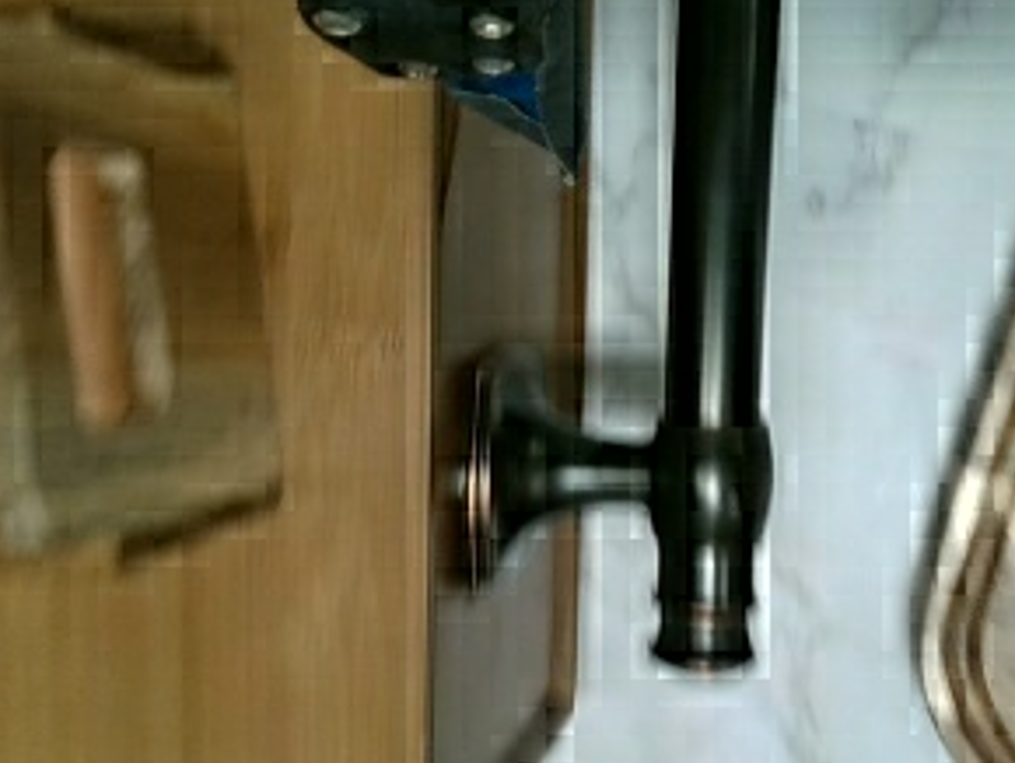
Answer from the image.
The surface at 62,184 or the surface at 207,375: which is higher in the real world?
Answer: The surface at 62,184 is higher.
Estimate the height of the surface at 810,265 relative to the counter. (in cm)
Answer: It's 0.0 centimeters up.
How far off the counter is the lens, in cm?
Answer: The camera is at 31.0 centimeters.
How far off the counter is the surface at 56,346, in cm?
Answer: Its height is 18.0 centimeters.
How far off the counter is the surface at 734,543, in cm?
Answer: Its height is 8.1 centimeters.
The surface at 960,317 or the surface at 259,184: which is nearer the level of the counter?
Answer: It's the surface at 960,317.
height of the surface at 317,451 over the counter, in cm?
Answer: Its height is 12.5 centimeters.
